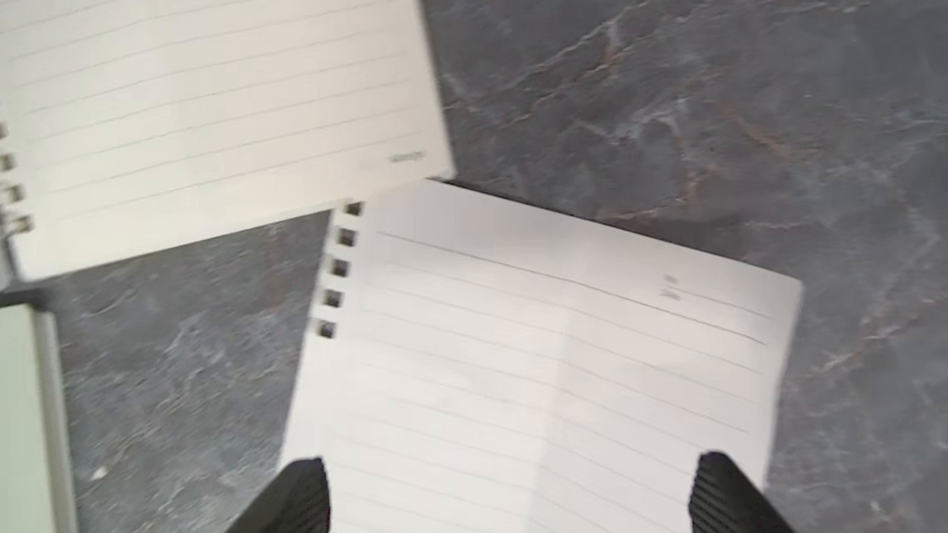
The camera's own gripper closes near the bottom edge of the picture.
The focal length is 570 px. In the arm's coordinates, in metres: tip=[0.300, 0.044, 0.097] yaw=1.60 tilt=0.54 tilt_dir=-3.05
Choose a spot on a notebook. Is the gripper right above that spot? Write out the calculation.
Notebook: pixel (535, 356)
Spot straight below the gripper: (521, 375)
Error right in the picture ≈ 0.004 m
Error up in the picture ≈ 0.006 m
Picture right, in the arm's axes = (cos(yaw), sin(yaw)) = (cos(1.60), sin(1.60)) = (-0.029, 1.000)
Picture up, in the arm's axes = (-sin(yaw), cos(yaw)) = (-1.000, -0.029)
Move = error right × picture right + error up × picture up = 0.004 × (-0.029, 1.000) + 0.006 × (-1.000, -0.029) = (-0.006, 0.004) m
New position = tip + move = (0.300, 0.044) + (-0.006, 0.004) = (0.294, 0.048) m
Length of the move = √((-0.006)² + 0.004²) = 0.007 m
Lined up (within 0.02 m)? 0.007 < 0.02, so yes
